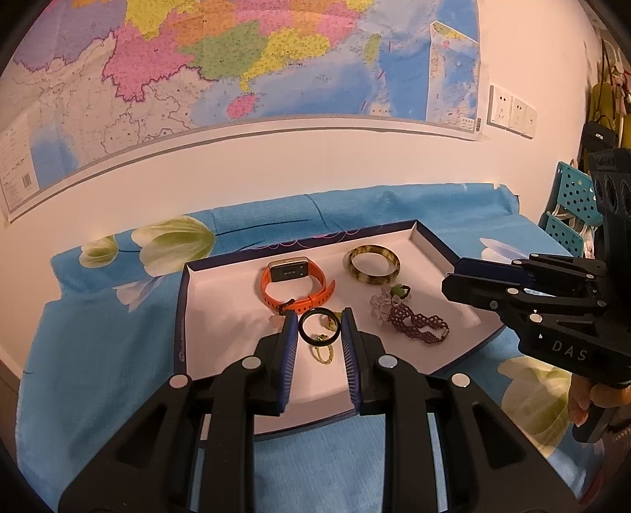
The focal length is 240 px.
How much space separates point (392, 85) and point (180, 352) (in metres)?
0.400

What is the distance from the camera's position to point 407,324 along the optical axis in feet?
0.701

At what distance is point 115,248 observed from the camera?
0.849ft

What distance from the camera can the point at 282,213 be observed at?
0.322 metres

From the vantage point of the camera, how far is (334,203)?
33.8 centimetres

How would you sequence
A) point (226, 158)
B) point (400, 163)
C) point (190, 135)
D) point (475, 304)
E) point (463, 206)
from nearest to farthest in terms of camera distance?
point (475, 304) → point (190, 135) → point (226, 158) → point (400, 163) → point (463, 206)

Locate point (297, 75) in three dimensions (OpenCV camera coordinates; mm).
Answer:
(-25, -217, 237)

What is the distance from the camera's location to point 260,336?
20.4 centimetres

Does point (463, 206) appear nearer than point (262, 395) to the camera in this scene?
No

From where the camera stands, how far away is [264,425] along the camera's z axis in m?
0.141

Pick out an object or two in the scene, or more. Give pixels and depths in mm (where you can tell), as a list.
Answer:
- teal perforated rack (572,205)
- black ring (318,326)
- tortoiseshell bangle (373,264)
- green chain ring (323,349)
- orange watch (294,282): 257 mm
- purple beaded bracelet (418,326)

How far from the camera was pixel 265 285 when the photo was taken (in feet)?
0.794

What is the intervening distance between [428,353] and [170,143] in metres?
0.364

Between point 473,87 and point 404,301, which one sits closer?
point 404,301

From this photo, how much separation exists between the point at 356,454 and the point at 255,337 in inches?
5.17

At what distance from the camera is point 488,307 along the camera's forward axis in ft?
0.368

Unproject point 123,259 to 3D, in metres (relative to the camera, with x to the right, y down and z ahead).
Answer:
(-0.280, 0.007, 0.267)

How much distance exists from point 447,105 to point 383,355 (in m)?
0.415
